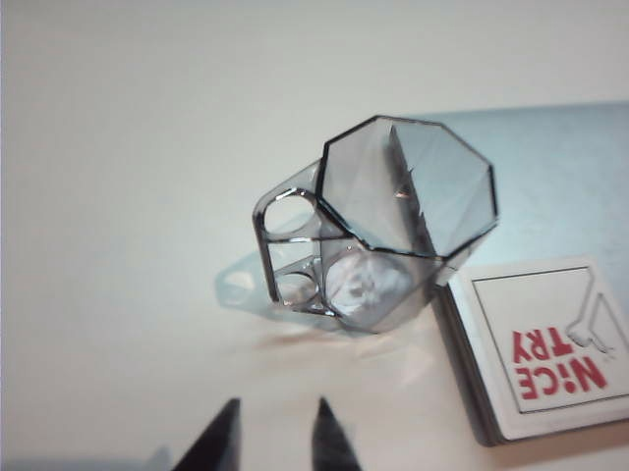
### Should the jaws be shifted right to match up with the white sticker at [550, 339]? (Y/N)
Y

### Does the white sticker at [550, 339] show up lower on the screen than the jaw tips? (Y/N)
N

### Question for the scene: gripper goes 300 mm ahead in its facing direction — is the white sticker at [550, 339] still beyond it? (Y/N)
N

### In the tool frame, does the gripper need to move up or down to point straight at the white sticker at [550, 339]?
down

